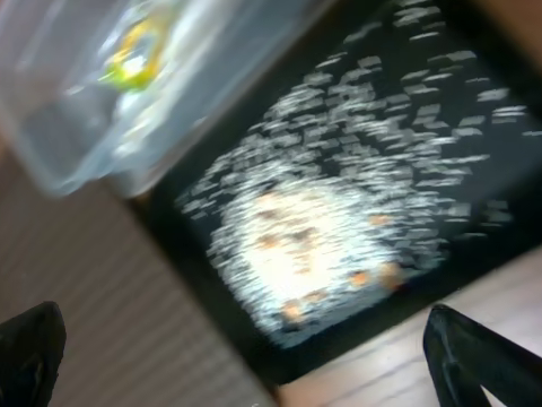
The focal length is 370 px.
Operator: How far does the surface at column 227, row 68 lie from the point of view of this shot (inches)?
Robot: 11.0 in
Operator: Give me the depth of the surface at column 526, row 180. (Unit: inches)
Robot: 9.7 in
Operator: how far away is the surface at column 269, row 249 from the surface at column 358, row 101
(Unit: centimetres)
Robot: 13.4 cm
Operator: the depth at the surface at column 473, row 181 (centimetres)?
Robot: 25.6 cm
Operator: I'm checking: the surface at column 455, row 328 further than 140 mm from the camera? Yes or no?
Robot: no
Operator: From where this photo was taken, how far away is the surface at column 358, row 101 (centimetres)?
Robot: 27.0 cm
